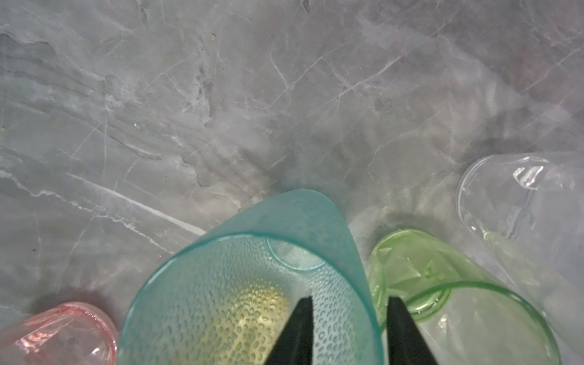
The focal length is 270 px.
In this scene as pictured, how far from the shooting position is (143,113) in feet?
0.680

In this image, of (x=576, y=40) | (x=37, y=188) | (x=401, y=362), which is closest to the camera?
(x=401, y=362)

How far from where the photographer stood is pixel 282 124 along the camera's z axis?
0.629 ft

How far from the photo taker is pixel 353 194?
19.1cm

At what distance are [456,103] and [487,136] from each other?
0.031 meters

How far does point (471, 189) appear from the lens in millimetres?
176

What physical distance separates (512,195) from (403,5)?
0.148 m

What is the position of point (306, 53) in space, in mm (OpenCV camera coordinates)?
(11, -83, 181)

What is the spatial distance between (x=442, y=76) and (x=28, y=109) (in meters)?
0.281

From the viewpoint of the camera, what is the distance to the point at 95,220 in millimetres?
226

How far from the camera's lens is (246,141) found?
198 millimetres

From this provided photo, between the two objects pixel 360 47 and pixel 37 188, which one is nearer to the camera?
pixel 360 47

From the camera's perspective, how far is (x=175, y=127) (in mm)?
205

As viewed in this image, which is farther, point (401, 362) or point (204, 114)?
point (204, 114)

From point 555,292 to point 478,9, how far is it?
20.3 centimetres

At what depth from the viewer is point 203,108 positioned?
0.199 meters

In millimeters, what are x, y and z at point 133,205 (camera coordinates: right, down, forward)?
(-106, 13, 219)

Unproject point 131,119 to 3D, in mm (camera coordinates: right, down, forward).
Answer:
(-106, -42, 209)

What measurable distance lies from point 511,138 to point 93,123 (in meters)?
0.290

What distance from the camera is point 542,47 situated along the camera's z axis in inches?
5.97

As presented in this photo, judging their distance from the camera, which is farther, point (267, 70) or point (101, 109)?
point (101, 109)

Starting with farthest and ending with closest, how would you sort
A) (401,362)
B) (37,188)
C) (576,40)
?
(37,188), (576,40), (401,362)
